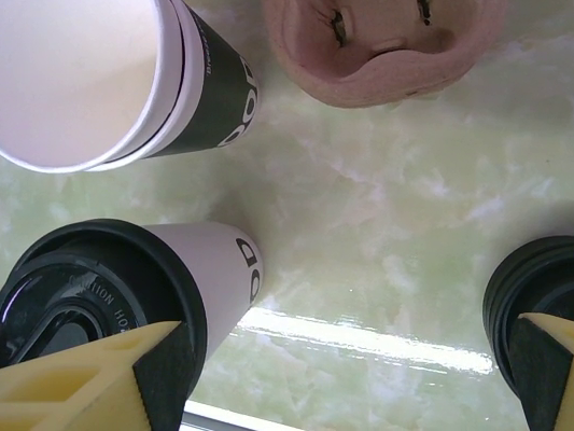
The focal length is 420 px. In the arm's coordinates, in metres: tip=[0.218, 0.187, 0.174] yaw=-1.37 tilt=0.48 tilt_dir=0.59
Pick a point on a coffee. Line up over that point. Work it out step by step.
Coffee: at (72, 43)
Going straight down, the gripper lands at: (403, 235)
Offset right in the image ≈ -0.126 m
Offset up in the image ≈ 0.094 m
Image right, in the arm's axes = (cos(yaw), sin(yaw)) = (cos(-1.37), sin(-1.37)) = (0.199, -0.980)
Image up, in the arm's axes = (-sin(yaw), cos(yaw)) = (0.980, 0.199)
Move = offset right * image right + offset up * image up = -0.126 * (0.199, -0.980) + 0.094 * (0.980, 0.199) = (0.067, 0.142) m
New position = tip + move = (0.218, 0.187) + (0.067, 0.142) = (0.285, 0.329) m
Distance to move = sqrt(0.067^2 + 0.142^2) = 0.157 m
Already lined up (within 0.02 m)? 0.157 >= 0.02, so no
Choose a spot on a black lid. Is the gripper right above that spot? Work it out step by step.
Black lid: at (77, 291)
Going straight down, the gripper lands at: (403, 235)
Offset right in the image ≈ -0.110 m
Offset up in the image ≈ -0.004 m
Image right, in the arm's axes = (cos(yaw), sin(yaw)) = (cos(-1.37), sin(-1.37)) = (0.199, -0.980)
Image up, in the arm's axes = (-sin(yaw), cos(yaw)) = (0.980, 0.199)
Move = offset right * image right + offset up * image up = -0.110 * (0.199, -0.980) + (-0.004) * (0.980, 0.199) = (-0.026, 0.107) m
New position = tip + move = (0.218, 0.187) + (-0.026, 0.107) = (0.192, 0.294) m
Distance to move = sqrt((-0.026)^2 + 0.107^2) = 0.110 m
Lined up (within 0.02 m)? 0.110 >= 0.02, so no
